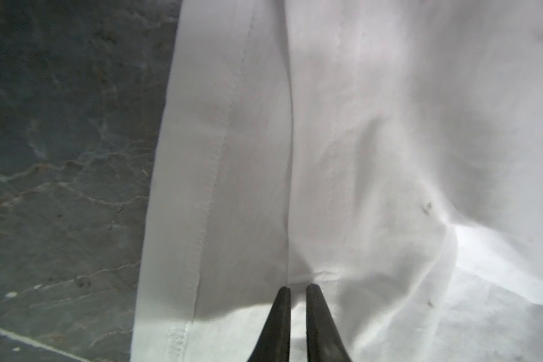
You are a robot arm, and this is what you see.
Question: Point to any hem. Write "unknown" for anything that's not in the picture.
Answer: <209, 164>

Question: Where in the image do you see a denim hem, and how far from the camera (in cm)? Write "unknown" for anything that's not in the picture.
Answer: unknown

